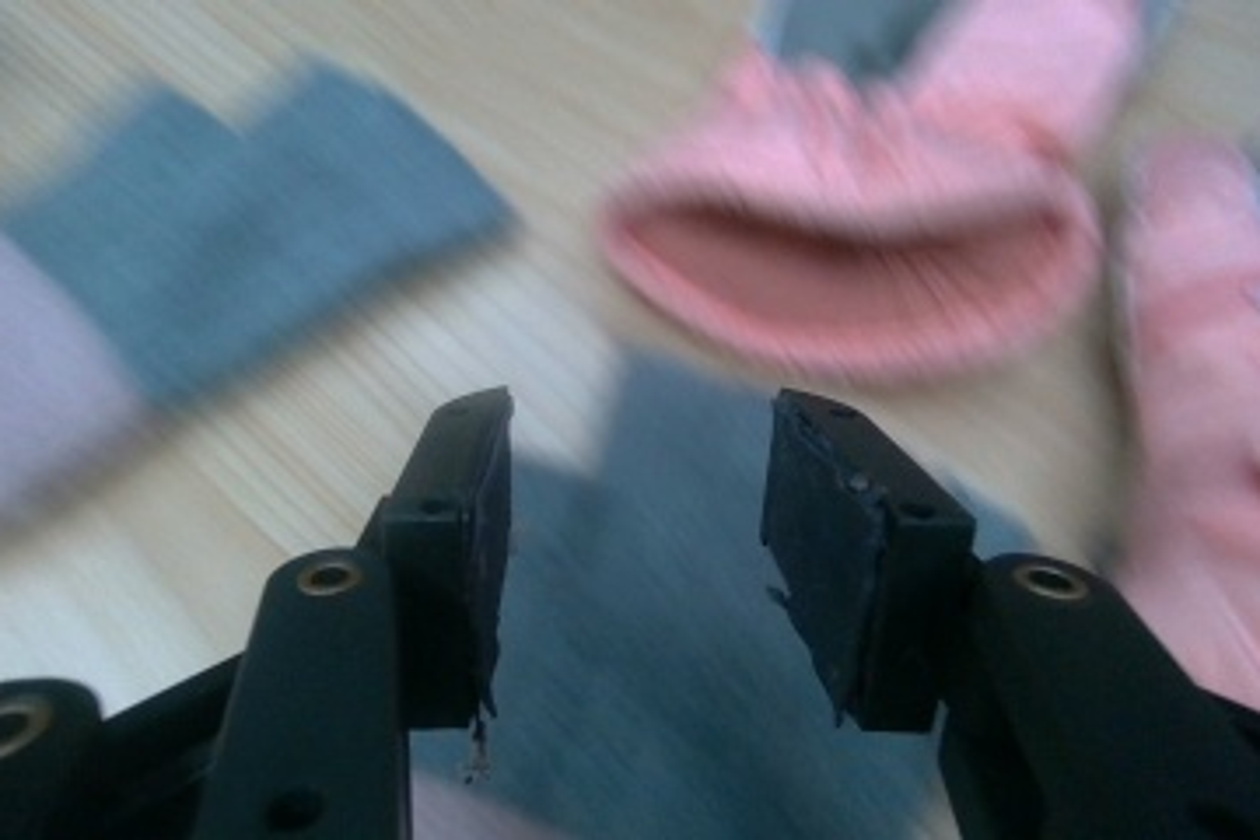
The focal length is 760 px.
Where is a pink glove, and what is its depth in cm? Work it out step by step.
Pixel: (852, 229)
Opposite edges: (614, 190), (1083, 190)
Apparent size = 1083 − 614 = 469 px
Real size ≈ 9.6 cm
Depth = focal length × real size ÷ apparent size = 760 × 9.6 ÷ 469 = 15.6 cm
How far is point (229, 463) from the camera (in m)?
0.173
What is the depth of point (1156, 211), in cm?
17.7
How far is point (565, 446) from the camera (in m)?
0.175
